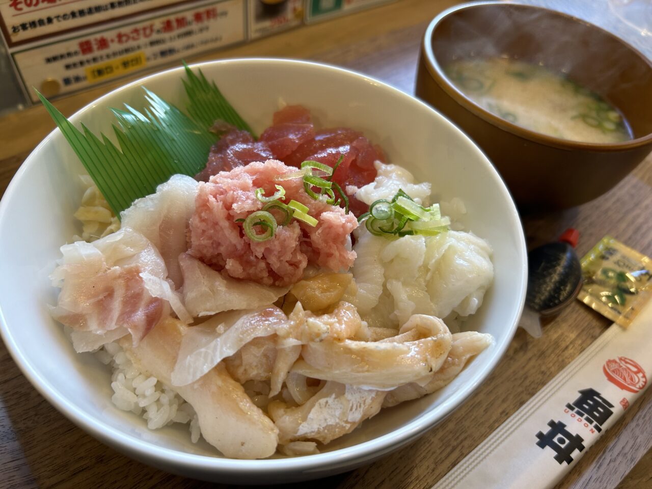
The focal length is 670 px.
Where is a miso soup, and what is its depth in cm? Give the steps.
Position in the image: (538, 100)
Edge pixels: (446, 67), (630, 134)
Apparent span = sqrt((630 - 446)^2 + (134 - 67)^2) = 196 px
True span ≈ 9.3 cm
Depth = focal length * true span / apparent span = 670 * 9.3 / 196 = 31.8 cm
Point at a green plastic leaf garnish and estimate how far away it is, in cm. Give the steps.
Position in the image: (150, 141)
Edge pixels: (85, 167), (232, 108)
Apparent span = sqrt((232 - 85)^2 + (167 - 108)^2) = 158 px
True span ≈ 5.8 cm
Depth = focal length * true span / apparent span = 670 * 5.8 / 158 = 24.6 cm
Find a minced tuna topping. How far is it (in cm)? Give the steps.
Position in the image: (286, 239)
Edge pixels: (195, 212), (354, 252)
Apparent span = sqrt((354 - 195)^2 + (252 - 212)^2) = 164 px
True span ≈ 5.2 cm
Depth = focal length * true span / apparent span = 670 * 5.2 / 164 = 21.2 cm
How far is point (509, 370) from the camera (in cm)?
24.1
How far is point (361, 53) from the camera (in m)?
0.367
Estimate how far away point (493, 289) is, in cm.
22.4
